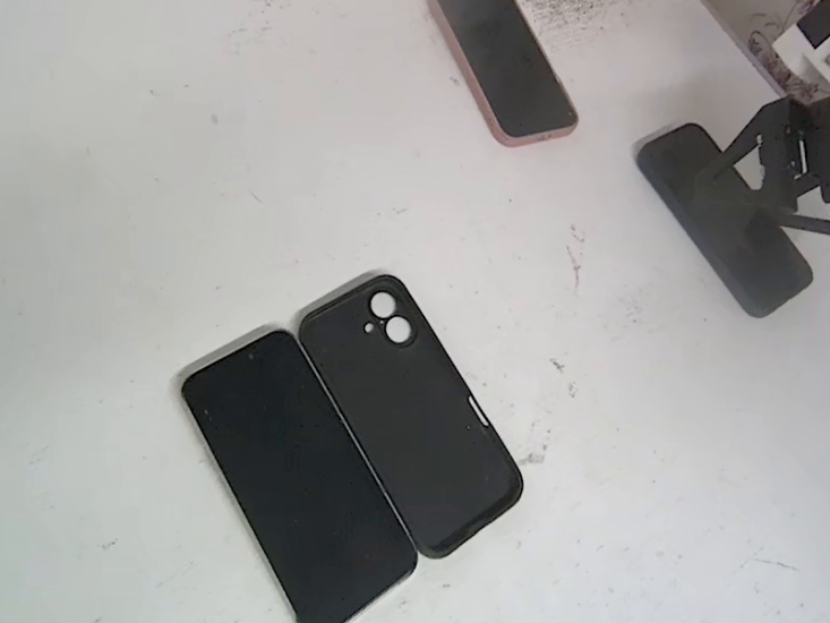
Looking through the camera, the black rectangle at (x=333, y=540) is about 40.1 centimetres away.
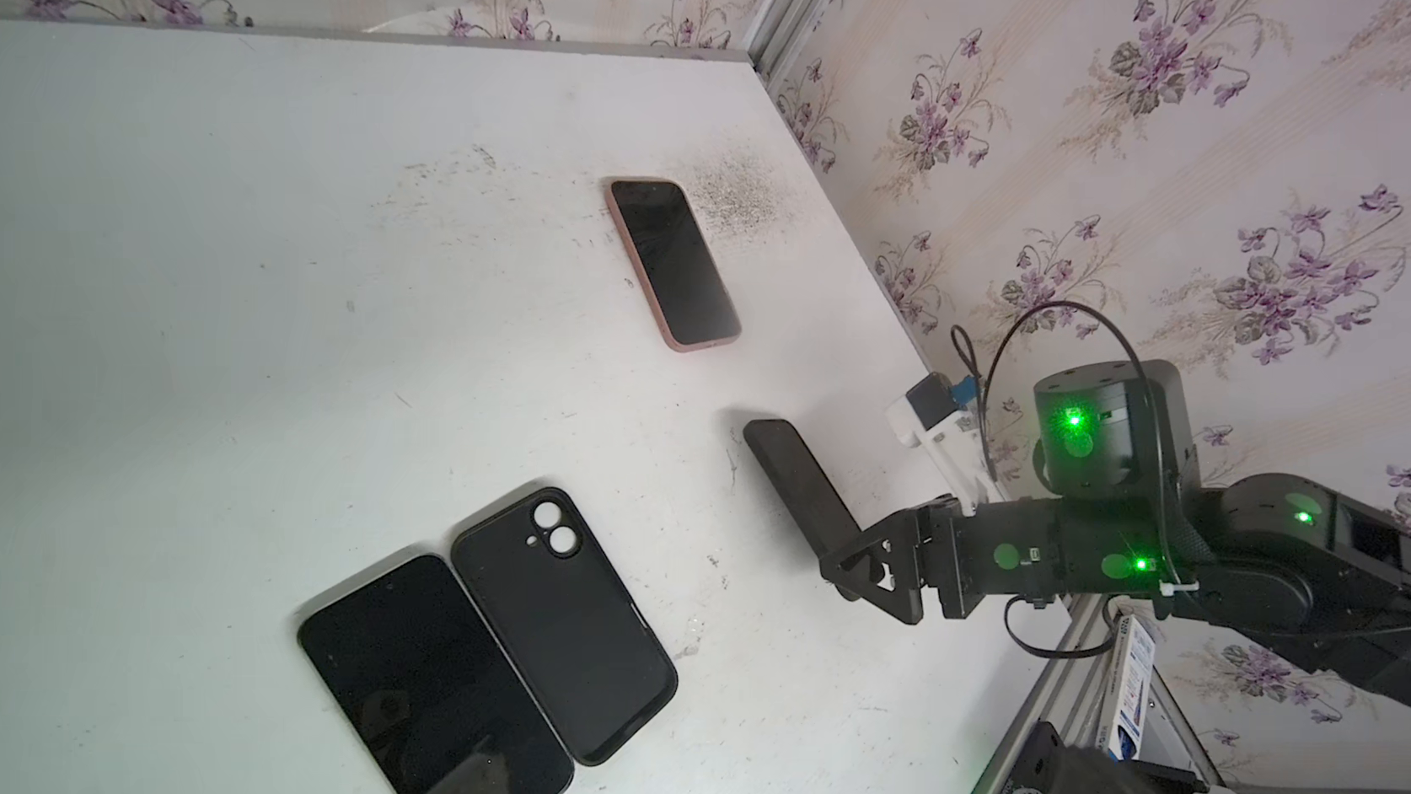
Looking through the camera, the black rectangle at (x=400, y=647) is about 29.7 centimetres away.
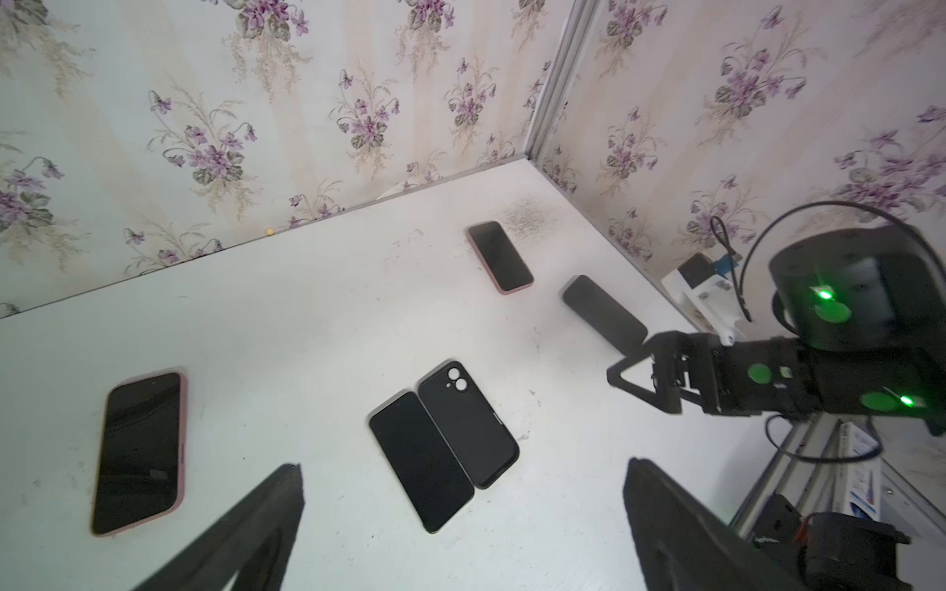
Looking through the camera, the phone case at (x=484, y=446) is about 43.7 centimetres away.
